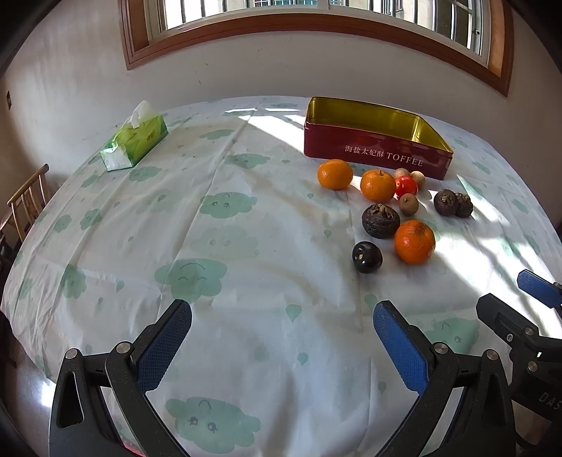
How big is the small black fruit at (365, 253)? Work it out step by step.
Physical span ≈ 2.7 cm
Endpoints: (361, 241), (372, 272)
Span in the image = sqrt((372 - 361)^2 + (272 - 241)^2) = 33 px
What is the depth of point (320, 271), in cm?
17.6
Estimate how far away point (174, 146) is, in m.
0.352
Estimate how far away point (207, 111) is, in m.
0.480
